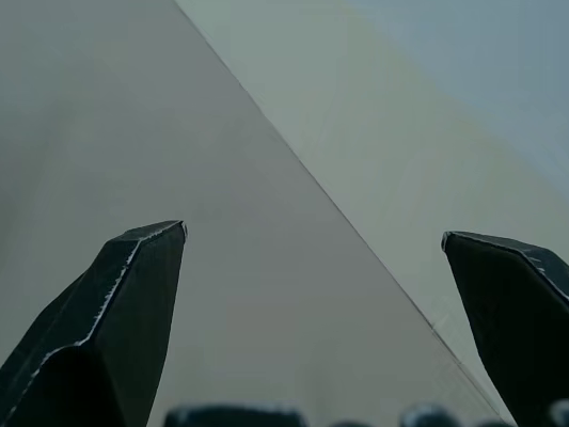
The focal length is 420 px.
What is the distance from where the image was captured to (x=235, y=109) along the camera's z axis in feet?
1.279

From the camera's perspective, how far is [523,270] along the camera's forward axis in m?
0.070

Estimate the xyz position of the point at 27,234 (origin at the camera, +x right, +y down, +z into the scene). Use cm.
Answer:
(-13.4, 1.1, 21.9)

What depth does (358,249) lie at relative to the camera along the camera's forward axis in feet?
1.014

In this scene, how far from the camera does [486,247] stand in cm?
8.3

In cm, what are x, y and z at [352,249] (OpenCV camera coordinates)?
(5.0, 2.6, 30.7)

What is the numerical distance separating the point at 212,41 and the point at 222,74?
0.070 m

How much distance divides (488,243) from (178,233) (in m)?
0.067

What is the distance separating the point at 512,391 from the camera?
73 millimetres

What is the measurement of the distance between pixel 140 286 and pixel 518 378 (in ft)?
0.219

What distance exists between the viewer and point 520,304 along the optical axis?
0.071 m

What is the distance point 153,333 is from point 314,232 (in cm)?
23.3

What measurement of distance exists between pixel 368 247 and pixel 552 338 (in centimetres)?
25.1

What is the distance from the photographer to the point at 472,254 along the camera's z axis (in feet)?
0.288

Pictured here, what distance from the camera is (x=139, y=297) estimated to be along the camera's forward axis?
2.78 inches

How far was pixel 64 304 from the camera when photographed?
0.063 m

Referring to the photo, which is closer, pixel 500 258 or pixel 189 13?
pixel 500 258

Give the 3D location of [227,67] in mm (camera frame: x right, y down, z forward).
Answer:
(-60, -155, 445)
